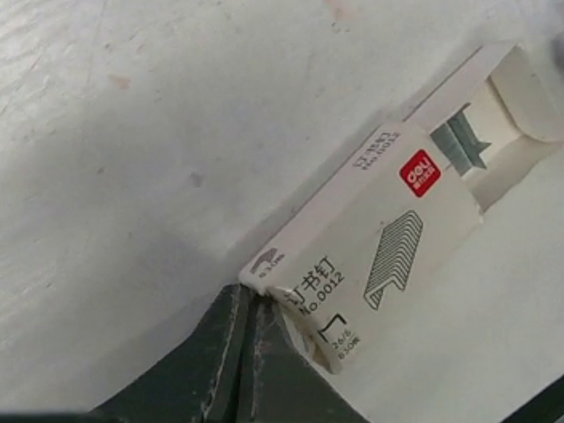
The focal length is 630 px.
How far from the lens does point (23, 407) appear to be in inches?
5.44

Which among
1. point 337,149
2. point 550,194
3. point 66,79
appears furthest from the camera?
point 550,194

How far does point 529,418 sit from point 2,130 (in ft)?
0.546

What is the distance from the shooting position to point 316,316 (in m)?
0.137

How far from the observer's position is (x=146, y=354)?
14.6cm

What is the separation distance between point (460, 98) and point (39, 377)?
11.8cm

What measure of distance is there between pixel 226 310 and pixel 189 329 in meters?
0.028

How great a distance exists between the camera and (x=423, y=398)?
17.3cm

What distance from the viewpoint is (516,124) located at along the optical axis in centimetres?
16.4

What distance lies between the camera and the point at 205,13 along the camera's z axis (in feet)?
0.464

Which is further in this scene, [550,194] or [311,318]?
[550,194]

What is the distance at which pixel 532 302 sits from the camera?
0.182 metres

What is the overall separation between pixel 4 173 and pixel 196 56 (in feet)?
0.160

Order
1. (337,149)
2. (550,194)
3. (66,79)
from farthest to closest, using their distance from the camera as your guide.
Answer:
(550,194) > (337,149) > (66,79)

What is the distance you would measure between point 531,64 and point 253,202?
0.079m

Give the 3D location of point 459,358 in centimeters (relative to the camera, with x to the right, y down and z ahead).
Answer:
(4.9, 4.1, 17.6)

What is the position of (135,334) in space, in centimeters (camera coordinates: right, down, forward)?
(-3.4, 2.8, 14.5)

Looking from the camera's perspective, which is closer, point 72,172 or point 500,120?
point 72,172

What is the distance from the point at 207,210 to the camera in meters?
0.147

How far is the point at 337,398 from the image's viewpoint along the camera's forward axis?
0.084m

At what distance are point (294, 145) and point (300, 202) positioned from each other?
0.014 meters

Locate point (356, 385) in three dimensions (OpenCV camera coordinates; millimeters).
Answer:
(20, 46, 166)

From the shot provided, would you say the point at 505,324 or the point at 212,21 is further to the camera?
the point at 505,324
